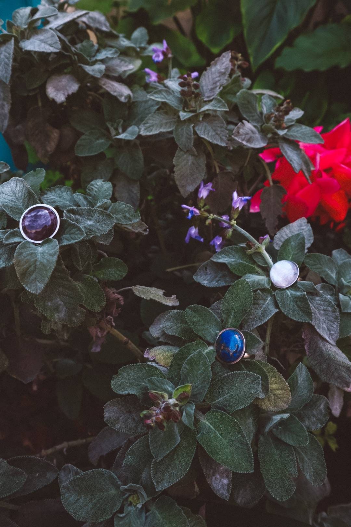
Query: Report the point-to-point distance between the velvety sage leaf at (277, 466) and the blue gemstone cabochon at (230, 345). Report lengths in centimeters. Return JSON.
Result: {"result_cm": 7.1}
Query: Report the point-to-point distance between the round silver bezel at (33, 208) and the point at (290, 149). Report lengths in centimeters. Return JSON.
Result: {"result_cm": 19.7}
Query: Report the point-to-point distance between the point at (262, 285) and the point at (195, 172). Report lengths in centimeters. Return JSON.
Result: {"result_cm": 10.0}
